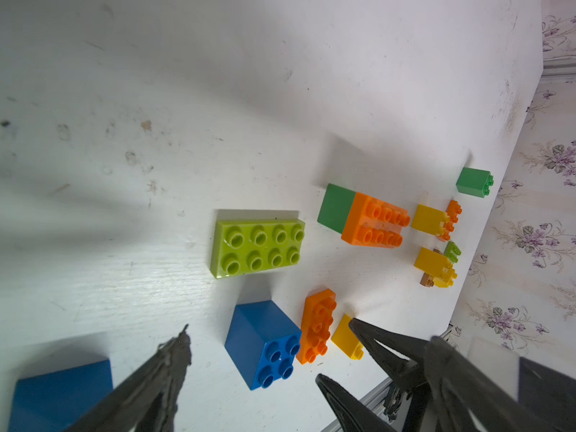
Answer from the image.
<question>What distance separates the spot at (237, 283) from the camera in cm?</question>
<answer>16.9 centimetres</answer>
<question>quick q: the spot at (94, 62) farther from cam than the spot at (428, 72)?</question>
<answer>No</answer>
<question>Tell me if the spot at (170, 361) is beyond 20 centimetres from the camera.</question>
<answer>No</answer>
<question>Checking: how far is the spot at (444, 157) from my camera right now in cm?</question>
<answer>32.2 centimetres</answer>
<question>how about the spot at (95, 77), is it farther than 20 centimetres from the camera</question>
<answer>No</answer>
